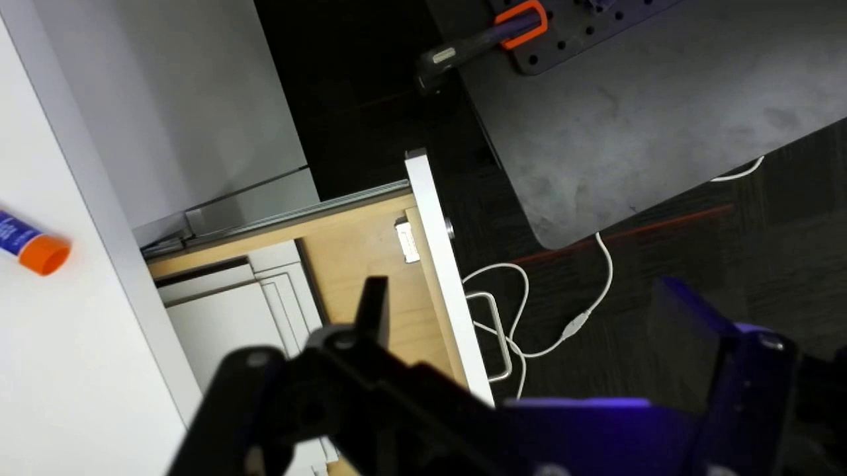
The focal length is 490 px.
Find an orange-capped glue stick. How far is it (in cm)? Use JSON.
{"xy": [40, 250], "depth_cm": 34.5}
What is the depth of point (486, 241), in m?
1.225
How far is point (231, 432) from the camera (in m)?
0.086
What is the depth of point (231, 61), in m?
0.838
